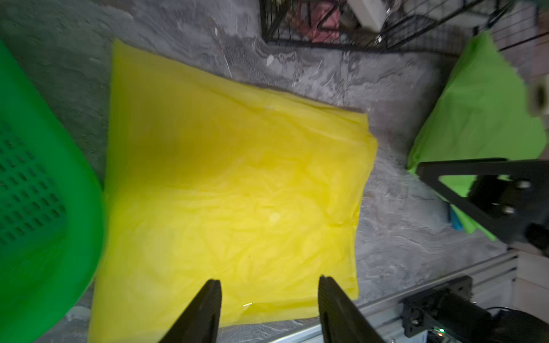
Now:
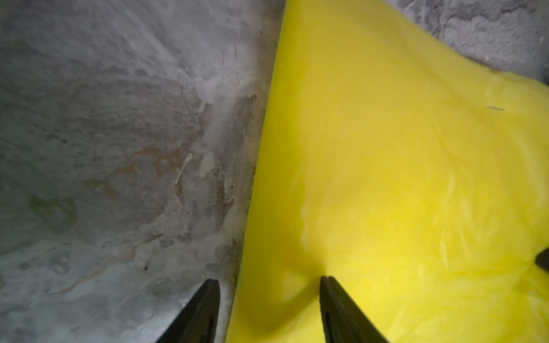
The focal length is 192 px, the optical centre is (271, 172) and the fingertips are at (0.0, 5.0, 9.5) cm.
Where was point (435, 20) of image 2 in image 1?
[341, 88]
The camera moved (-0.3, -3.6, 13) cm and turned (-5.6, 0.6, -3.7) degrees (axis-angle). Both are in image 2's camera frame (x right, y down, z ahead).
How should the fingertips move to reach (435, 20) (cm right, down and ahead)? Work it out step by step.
Match in image 1: (341, 88)
Lens distortion: small
With the camera's turn undone = (341, 88) rotated by (5.6, -0.6, 3.7) degrees = (348, 70)
Shift in x = 348 − 435 = -87 px
Pixels from centre = 348 − 271 = 77 px
Depth = (focal length × move right − pixels from centre × move ahead) ÷ shift = (192 × (-0.3) − 77 × 13) ÷ (-87) = (-57.6 − 1001) ÷ (-87) = -1058.6 ÷ (-87) = 12.2 cm
Right of the camera ≈ 10.5 cm
Down from the camera ≈ -9.1 cm
From the fingertips = (right, down, depth) − fingertips = (10.5, -9.1, 12.2) − (0.0, 5.0, 9.5) = (10.5, -14.1, 2.7) cm
If I closed now, would that point be between the fingertips? no
